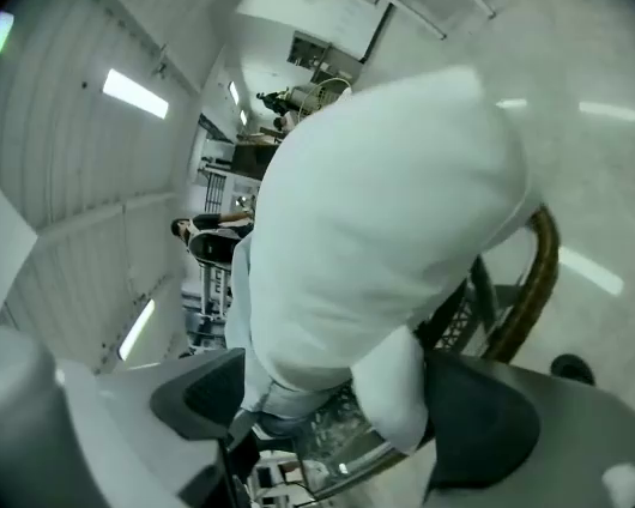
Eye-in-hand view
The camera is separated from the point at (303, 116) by 423.8 centimetres.
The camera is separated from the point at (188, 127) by 285.9 centimetres.
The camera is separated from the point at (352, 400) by 21.2 centimetres.
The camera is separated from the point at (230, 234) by 153.6 centimetres.
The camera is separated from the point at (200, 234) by 139.7 centimetres.
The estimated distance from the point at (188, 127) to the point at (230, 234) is 328.0 centimetres.
